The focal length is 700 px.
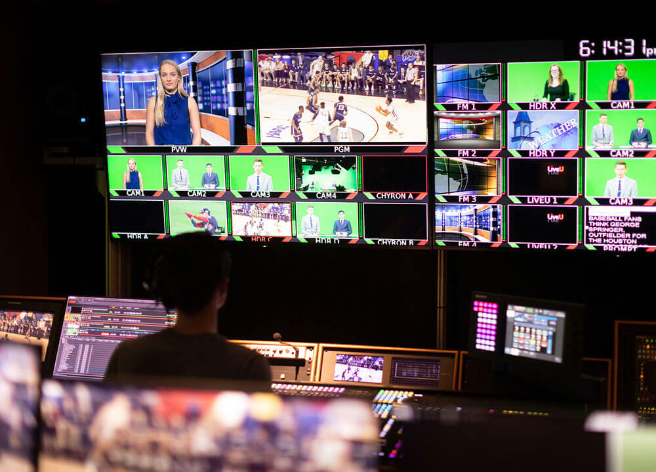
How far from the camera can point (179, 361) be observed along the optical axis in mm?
1582

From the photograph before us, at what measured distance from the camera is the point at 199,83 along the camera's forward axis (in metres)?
3.62

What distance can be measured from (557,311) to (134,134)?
7.76 ft

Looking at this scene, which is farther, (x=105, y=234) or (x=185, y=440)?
(x=105, y=234)

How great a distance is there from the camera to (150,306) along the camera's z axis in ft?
9.96

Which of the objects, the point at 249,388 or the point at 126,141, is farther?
the point at 126,141

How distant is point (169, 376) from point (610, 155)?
251 centimetres

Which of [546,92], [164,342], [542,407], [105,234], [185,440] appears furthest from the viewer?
[105,234]

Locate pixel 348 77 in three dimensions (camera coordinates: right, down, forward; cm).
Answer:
(10, -79, 347)

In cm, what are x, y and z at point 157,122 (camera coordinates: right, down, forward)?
(-90, -60, 369)

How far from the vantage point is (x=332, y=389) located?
284 cm

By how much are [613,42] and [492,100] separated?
0.60 m

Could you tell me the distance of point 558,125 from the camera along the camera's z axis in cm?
332

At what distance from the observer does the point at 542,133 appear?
3.34 m

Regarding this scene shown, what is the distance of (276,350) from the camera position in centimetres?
320

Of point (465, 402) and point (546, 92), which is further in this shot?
point (546, 92)

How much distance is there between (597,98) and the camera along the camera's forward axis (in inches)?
129

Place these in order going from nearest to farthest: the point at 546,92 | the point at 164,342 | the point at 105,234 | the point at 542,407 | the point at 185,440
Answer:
the point at 185,440
the point at 164,342
the point at 542,407
the point at 546,92
the point at 105,234

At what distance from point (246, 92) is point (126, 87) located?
67 cm

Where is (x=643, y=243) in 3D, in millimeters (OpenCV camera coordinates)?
(1487, 37, 3279)

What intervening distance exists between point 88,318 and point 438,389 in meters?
1.56

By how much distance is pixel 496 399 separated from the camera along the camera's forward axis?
249cm

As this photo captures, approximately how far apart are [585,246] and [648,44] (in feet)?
3.19
